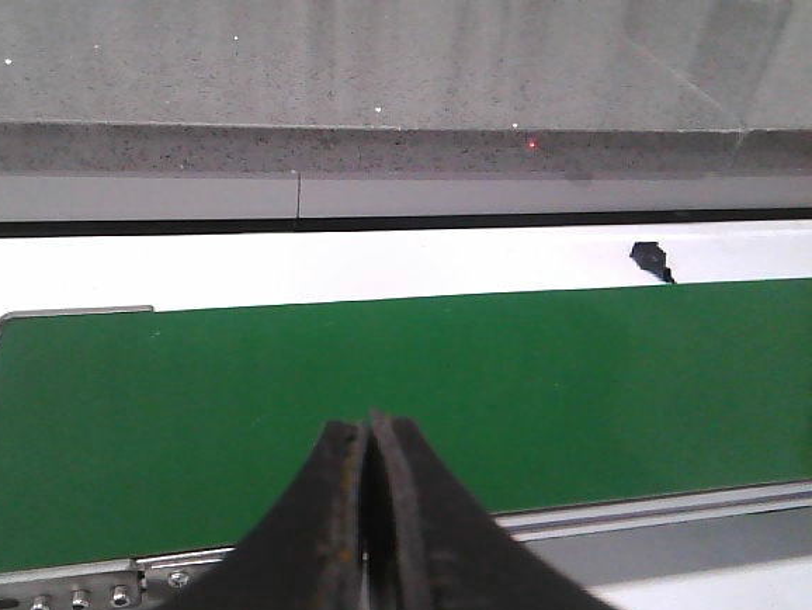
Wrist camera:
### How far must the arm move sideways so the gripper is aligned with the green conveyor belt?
10.5 centimetres left

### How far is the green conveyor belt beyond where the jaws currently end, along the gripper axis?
around 18.4 centimetres

